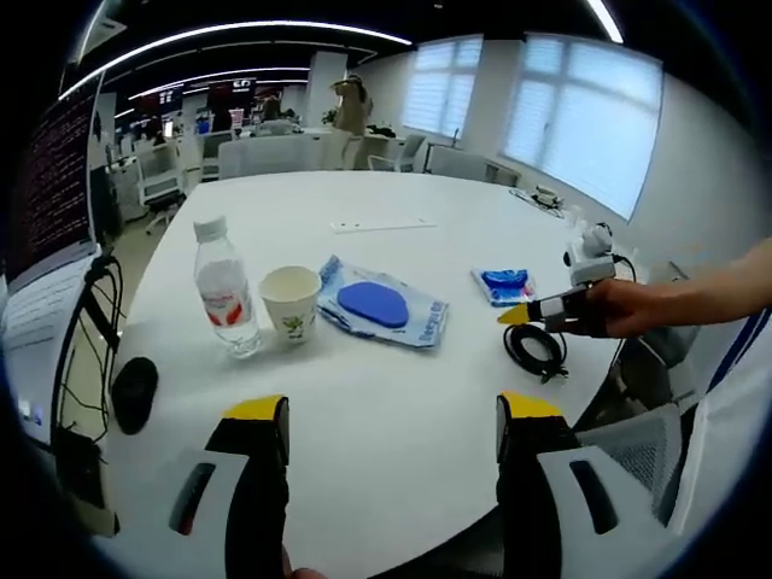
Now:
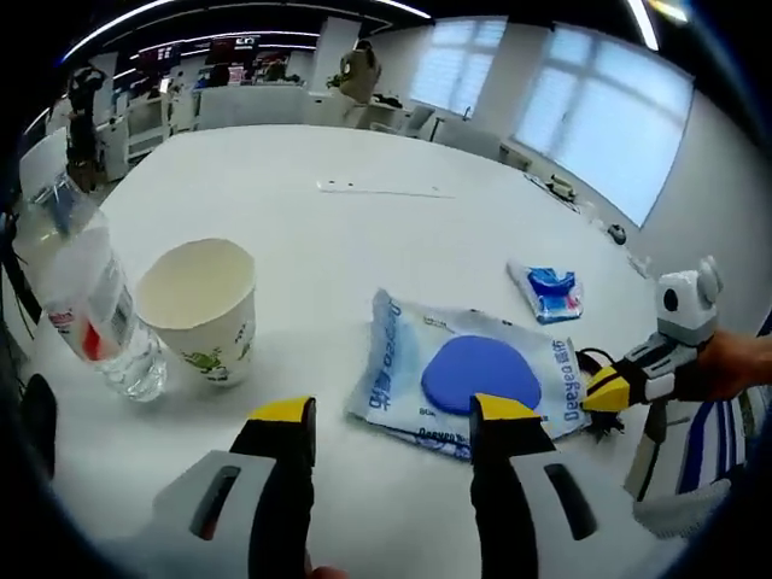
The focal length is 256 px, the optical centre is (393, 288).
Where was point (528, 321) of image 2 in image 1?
[484, 306]
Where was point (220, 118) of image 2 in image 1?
[233, 166]
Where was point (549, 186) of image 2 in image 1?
[534, 197]
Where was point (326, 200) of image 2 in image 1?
[341, 239]
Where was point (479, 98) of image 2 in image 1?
[466, 118]
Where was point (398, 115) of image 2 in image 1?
[393, 144]
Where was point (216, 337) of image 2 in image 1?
[303, 308]
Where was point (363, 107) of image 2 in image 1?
[359, 140]
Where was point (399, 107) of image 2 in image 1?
[393, 137]
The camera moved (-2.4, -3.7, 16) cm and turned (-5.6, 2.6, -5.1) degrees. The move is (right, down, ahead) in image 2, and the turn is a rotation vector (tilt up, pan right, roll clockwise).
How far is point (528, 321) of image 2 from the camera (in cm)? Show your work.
Match in image 1: (484, 306)
Lens distortion: too large to triangulate
Estimated depth ~ 28.0 cm
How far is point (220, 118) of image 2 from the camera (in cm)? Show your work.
Match in image 1: (233, 166)
Lens distortion: too large to triangulate
Estimated depth ~ 61.0 cm
